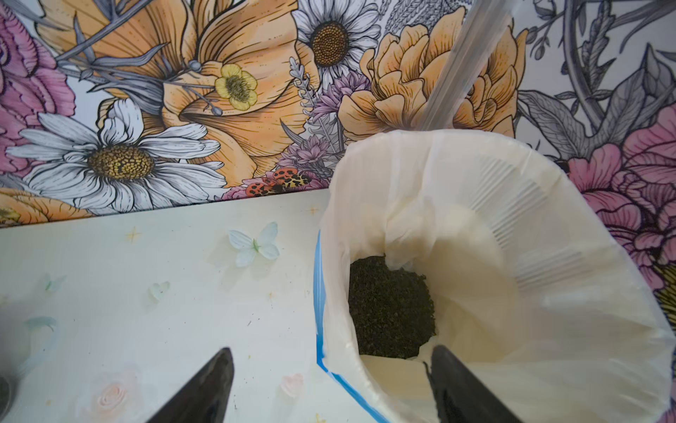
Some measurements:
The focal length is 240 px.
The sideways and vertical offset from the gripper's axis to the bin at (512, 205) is 232mm right and 33mm down.
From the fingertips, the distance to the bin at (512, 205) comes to 323mm.
